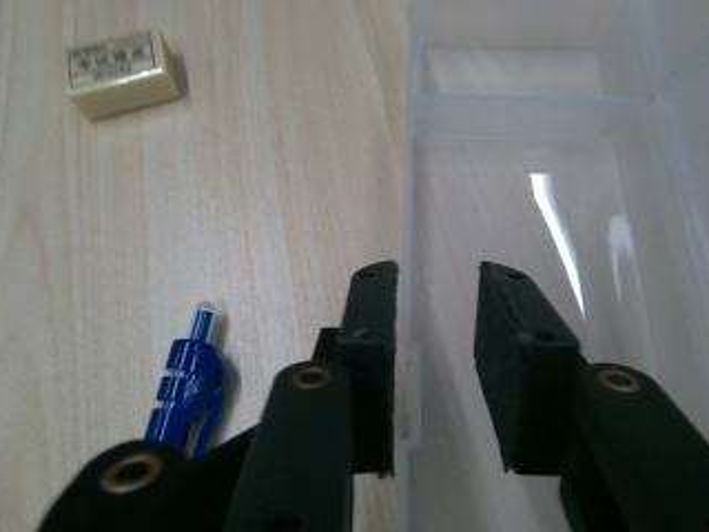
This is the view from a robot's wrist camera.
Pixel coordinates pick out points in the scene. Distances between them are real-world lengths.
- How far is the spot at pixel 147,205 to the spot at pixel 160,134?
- About 1.1 inches.
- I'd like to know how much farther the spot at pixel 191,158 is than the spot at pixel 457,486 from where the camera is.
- About 1.8 inches.
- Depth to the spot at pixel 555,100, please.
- About 6.3 inches.
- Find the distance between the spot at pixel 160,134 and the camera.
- About 6.5 inches.
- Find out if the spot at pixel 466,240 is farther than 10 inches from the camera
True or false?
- False.
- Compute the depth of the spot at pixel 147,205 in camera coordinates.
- About 6.1 inches.
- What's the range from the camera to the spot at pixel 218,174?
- About 6.2 inches.
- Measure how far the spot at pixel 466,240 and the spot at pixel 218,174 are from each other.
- About 3.2 inches.
